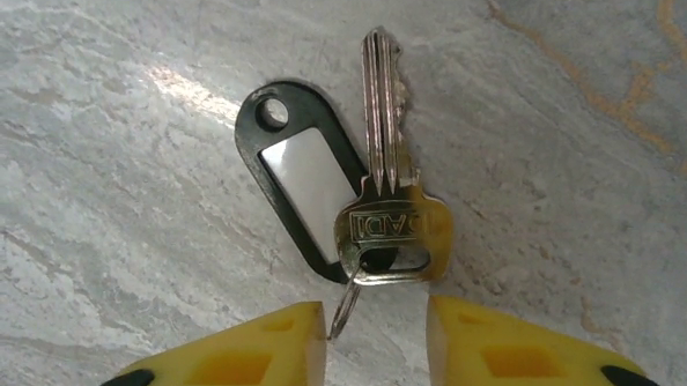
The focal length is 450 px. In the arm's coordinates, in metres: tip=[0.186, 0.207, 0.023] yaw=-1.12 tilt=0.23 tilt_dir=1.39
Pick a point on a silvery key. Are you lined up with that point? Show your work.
Silvery key: at (388, 184)
Spot straight below the gripper: (385, 288)
Error right in the picture: about 0.001 m
Error up in the picture: about 0.028 m
Picture right, in the arm's axes = (cos(yaw), sin(yaw)) = (cos(-1.12), sin(-1.12)) = (0.436, -0.900)
Picture up, in the arm's axes = (-sin(yaw), cos(yaw)) = (0.900, 0.436)
Move = error right * picture right + error up * picture up = 0.001 * (0.436, -0.900) + 0.028 * (0.900, 0.436) = (0.026, 0.011) m
Goal = tip + move = (0.186, 0.207) + (0.026, 0.011) = (0.212, 0.218) m
Distance to move = sqrt(0.026^2 + 0.011^2) = 0.028 m
Lined up (within 0.02 m)? 0.028 >= 0.02, so no
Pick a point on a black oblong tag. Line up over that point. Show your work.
Black oblong tag: at (295, 178)
Spot straight below the gripper: (385, 288)
Error right in the picture: about -0.019 m
Error up in the picture: about 0.027 m
Picture right, in the arm's axes = (cos(yaw), sin(yaw)) = (cos(-1.12), sin(-1.12)) = (0.436, -0.900)
Picture up, in the arm's axes = (-sin(yaw), cos(yaw)) = (0.900, 0.436)
Move = error right * picture right + error up * picture up = -0.019 * (0.436, -0.900) + 0.027 * (0.900, 0.436) = (0.016, 0.029) m
Goal = tip + move = (0.186, 0.207) + (0.016, 0.029) = (0.202, 0.236) m
Distance to move = sqrt(0.016^2 + 0.029^2) = 0.033 m
Lined up before the move (within 0.02 m)? 0.033 >= 0.02, so no
